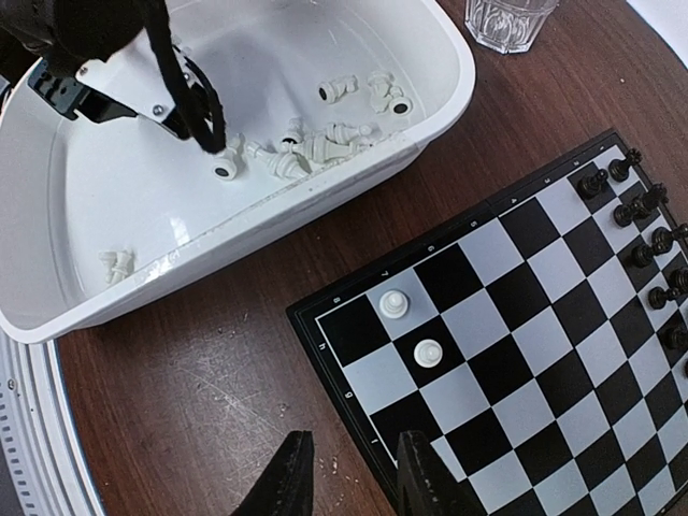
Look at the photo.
the white pawn seen at [330, 90] left or right of hand ... Left.
the white pawn seen at [330, 90] depth along approach from the jaw tips ... 21.1 cm.
required lateral move for the board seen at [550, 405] ... Right.
the board distance along gripper axis ... 6.9 cm.
Camera frame vertical offset sign from the gripper axis for the white pawn seen at [330, 90] ... Up.
